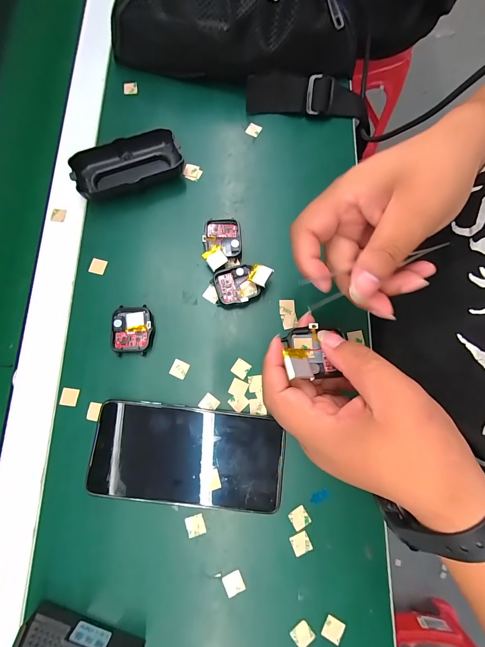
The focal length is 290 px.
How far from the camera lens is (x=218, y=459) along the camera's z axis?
9.85 inches

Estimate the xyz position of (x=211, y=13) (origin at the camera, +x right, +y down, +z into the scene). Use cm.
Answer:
(-3.1, -31.5, 29.5)

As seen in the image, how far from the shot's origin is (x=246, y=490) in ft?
0.805

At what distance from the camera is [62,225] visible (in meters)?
0.311

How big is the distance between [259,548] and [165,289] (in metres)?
0.250

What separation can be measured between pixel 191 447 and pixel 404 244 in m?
0.224

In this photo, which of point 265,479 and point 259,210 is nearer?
point 265,479

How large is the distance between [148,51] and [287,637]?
583 mm

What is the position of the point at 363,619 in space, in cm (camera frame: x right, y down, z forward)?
(9.9, 24.2, 23.6)

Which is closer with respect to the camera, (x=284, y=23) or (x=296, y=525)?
(x=296, y=525)

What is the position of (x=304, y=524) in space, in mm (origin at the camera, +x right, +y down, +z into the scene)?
(53, 174, 251)

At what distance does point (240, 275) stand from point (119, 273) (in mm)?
125

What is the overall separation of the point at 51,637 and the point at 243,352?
26.3cm

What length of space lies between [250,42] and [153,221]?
0.701 feet

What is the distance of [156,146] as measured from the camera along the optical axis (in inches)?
12.42

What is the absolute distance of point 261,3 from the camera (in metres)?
0.290

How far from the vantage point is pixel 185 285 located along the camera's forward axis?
11.75 inches

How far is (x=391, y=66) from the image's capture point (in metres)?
0.822

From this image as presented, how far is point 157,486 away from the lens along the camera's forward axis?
0.797 feet

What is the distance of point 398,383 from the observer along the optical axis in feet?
0.552

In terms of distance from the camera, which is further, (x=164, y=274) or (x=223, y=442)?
(x=164, y=274)
